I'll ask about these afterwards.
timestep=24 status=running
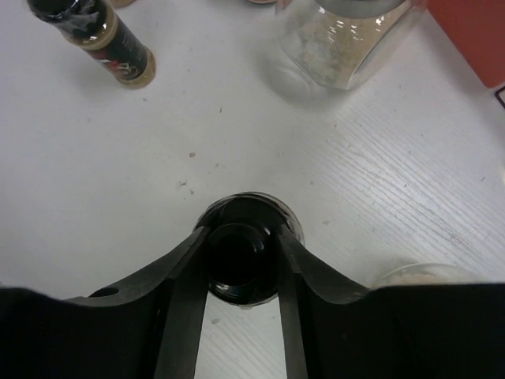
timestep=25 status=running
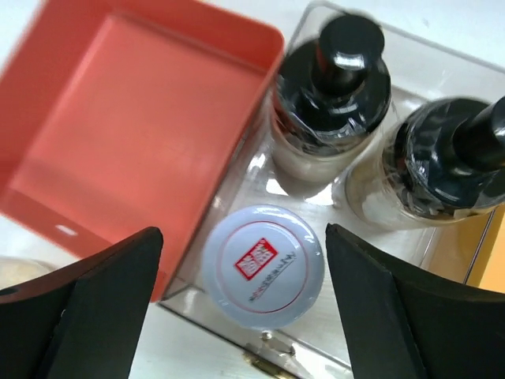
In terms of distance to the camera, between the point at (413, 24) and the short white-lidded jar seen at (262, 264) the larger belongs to the point at (413, 24).
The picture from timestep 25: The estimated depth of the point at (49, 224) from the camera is 22.4 centimetres.
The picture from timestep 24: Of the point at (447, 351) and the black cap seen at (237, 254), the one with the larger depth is the black cap seen at (237, 254).
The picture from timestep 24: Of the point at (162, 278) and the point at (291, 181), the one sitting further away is the point at (291, 181).
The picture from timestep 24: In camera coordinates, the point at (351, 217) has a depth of 25.6 centimetres.
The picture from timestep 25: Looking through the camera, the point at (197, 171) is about 26.1 centimetres away.
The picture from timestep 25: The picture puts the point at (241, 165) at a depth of 25.8 centimetres.
